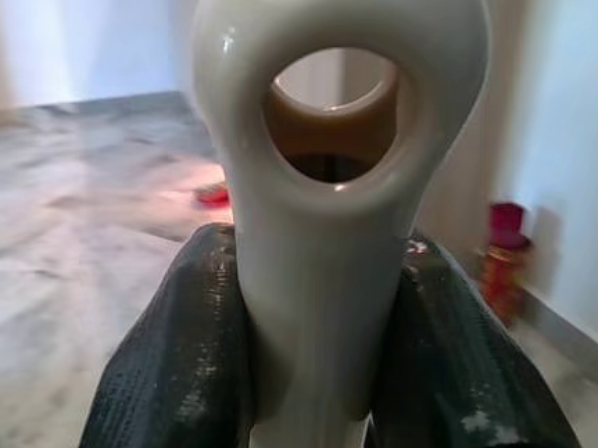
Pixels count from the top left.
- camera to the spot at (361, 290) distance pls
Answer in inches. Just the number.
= 2.6
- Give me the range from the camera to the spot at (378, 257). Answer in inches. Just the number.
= 2.5
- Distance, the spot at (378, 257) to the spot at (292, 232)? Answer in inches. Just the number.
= 0.4
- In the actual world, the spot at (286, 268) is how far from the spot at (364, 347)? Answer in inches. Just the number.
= 0.7
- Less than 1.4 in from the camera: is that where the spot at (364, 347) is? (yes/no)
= no
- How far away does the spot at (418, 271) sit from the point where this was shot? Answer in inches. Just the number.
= 3.1
